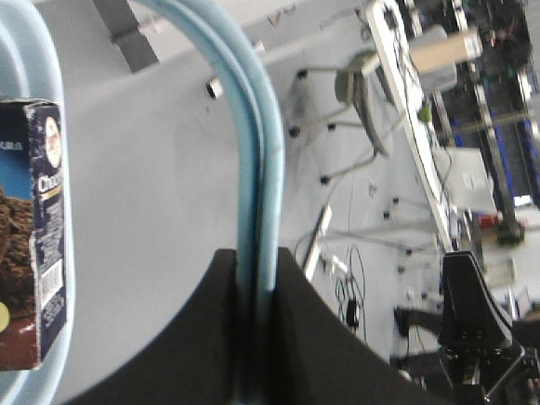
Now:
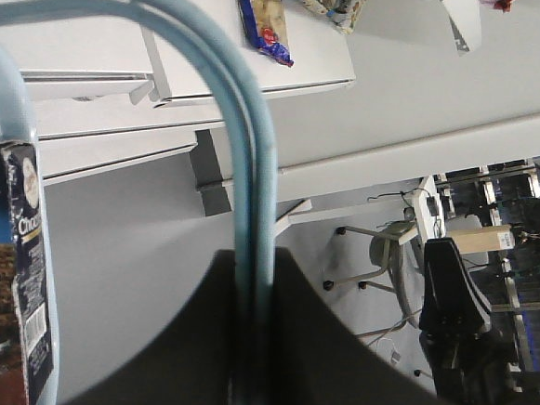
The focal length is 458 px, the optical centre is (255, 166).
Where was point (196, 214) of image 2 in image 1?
[119, 73]
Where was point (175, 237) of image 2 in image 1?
[97, 101]
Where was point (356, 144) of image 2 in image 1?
out of view
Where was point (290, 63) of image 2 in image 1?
out of view
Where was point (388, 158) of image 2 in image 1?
out of view
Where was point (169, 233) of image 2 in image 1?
[88, 98]
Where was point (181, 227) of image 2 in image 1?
[103, 89]
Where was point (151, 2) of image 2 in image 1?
moved
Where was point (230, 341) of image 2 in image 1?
on the gripper
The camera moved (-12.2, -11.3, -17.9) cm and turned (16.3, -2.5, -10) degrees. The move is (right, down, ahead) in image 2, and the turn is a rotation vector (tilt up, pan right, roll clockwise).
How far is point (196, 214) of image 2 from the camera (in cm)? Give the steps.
In image 1: (119, 73)
Lens distortion: small
Corrected for the turn = (119, 73) rotated by (-16.3, 2.5, 10) degrees = (150, 185)
Parallax in x = 150 - 196 = -46 px
Pixels from centre = 150 - 255 = -105 px
Depth = (focal length * move right - pixels from centre * move ahead) / parallax = (458 * (-12.2) - (-105) * (-17.9)) / (-46) = (-5587.6 - 1879.5) / (-46) = -7467.1 / (-46) = 162.3 cm
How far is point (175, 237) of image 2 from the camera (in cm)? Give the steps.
In image 1: (97, 101)
Lens distortion: small
Corrected for the turn = (97, 101) rotated by (-16.3, 2.5, 10) degrees = (122, 207)
Parallax in x = 122 - 175 = -53 px
Pixels from centre = 122 - 255 = -133 px
Depth = (focal length * move right - pixels from centre * move ahead) / parallax = (458 * (-12.2) - (-133) * (-17.9)) / (-53) = (-5587.6 - 2380.7) / (-53) = -7968.3 / (-53) = 150.3 cm
